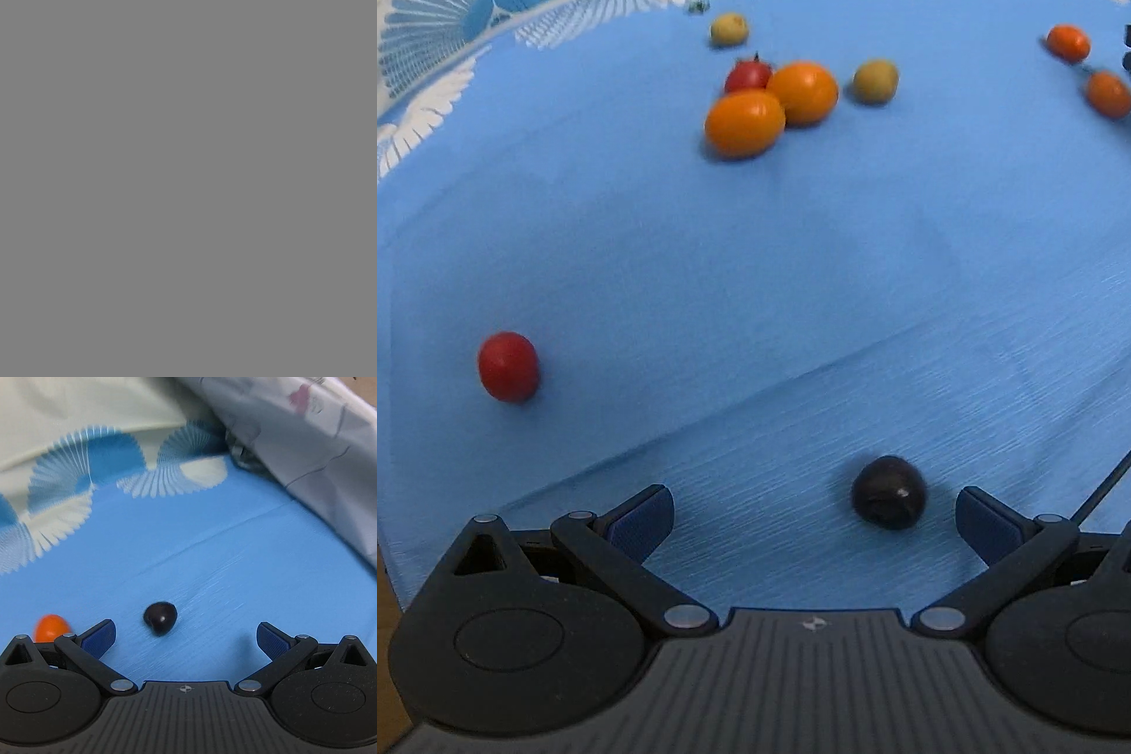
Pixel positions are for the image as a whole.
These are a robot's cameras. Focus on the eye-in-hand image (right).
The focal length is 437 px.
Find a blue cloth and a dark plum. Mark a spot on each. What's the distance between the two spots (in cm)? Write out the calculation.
Blue cloth: pixel (831, 298), depth ≈ 17.2 cm
Dark plum: pixel (888, 492), depth ≈ 13.9 cm
Difference in the image plane ≈ 7.2 cm
Depth difference = 17.2 − 13.9 = 3.3 cm
Distance = √(difference in the image plane² + depth difference²) = √(7.2² + 3.3²) = 7.9 cm
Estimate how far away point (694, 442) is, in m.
0.15
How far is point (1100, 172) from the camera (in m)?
0.20
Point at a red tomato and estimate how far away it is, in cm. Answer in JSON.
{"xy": [509, 366], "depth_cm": 14.4}
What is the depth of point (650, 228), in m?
0.18
